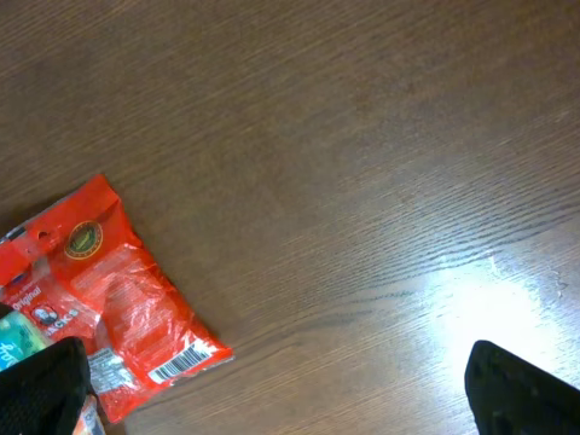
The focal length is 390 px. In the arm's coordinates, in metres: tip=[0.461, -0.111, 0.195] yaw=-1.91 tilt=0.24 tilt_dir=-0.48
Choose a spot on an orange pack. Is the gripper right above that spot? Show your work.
Orange pack: pixel (70, 271)
Where the gripper would land: (267, 212)
Error right in the image ≈ -0.135 m
Error up in the image ≈ -0.035 m
Image right, in the arm's axes = (cos(yaw), sin(yaw)) = (cos(-1.91), sin(-1.91)) = (-0.333, -0.943)
Image up, in the arm's axes = (-sin(yaw), cos(yaw)) = (0.943, -0.333)
Move = error right * image right + error up * image up = -0.135 * (-0.333, -0.943) + (-0.035) * (0.943, -0.333) = (0.012, 0.139) m
Goal = tip + move = (0.461, -0.111) + (0.012, 0.139) = (0.473, 0.028) m
Length of the move = sqrt(0.012^2 + 0.139^2) = 0.140 m
Lined up (within 0.02 m)? 0.140 >= 0.02, so no
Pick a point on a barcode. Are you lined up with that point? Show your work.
Barcode: pixel (195, 355)
Where the gripper would land: (267, 212)
Error right in the image ≈ -0.053 m
Error up in the image ≈ -0.102 m
Image right, in the arm's axes = (cos(yaw), sin(yaw)) = (cos(-1.91), sin(-1.91)) = (-0.333, -0.943)
Image up, in the arm's axes = (-sin(yaw), cos(yaw)) = (0.943, -0.333)
Move = error right * image right + error up * image up = -0.053 * (-0.333, -0.943) + (-0.102) * (0.943, -0.333) = (-0.079, 0.084) m
Goal = tip + move = (0.461, -0.111) + (-0.079, 0.084) = (0.382, -0.027) m
Length of the move = sqrt((-0.079)^2 + 0.084^2) = 0.115 m
Lined up (within 0.02 m)? 0.115 >= 0.02, so no
